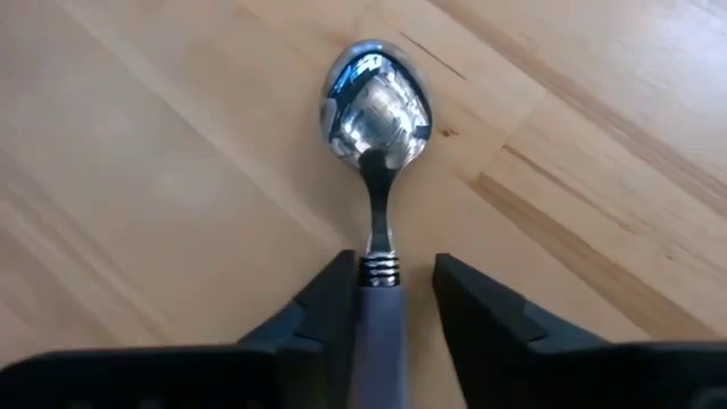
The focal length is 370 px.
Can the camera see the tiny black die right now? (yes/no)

No

Please estimate the fingertips' distance from the lavender-handled spoon near 375,114.

About 4.7 cm

